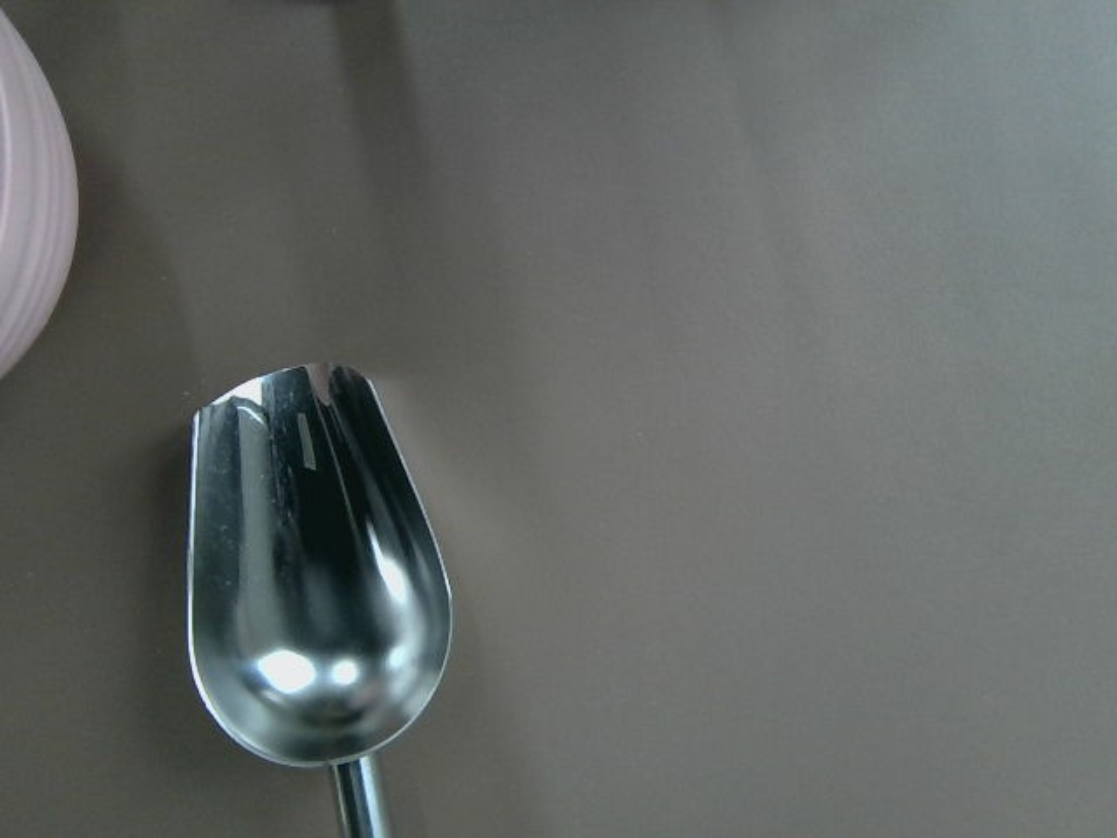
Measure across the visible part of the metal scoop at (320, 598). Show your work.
Real span ~ 14.9 cm
Edges: (320, 365), (320, 765)
Span in the image = 765 - 365 = 400 px
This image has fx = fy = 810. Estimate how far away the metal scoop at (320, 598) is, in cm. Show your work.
Distance from the camera = focal length * real span / span in the image = 810 * 14.9 / 400 = 30.2 cm
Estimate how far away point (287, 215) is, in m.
0.327
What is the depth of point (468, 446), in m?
0.331
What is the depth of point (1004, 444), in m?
0.332
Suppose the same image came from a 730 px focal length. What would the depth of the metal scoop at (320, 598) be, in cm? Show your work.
Distance from the camera = focal length * real span / span in the image = 730 * 14.9 / 400 = 27.2 cm
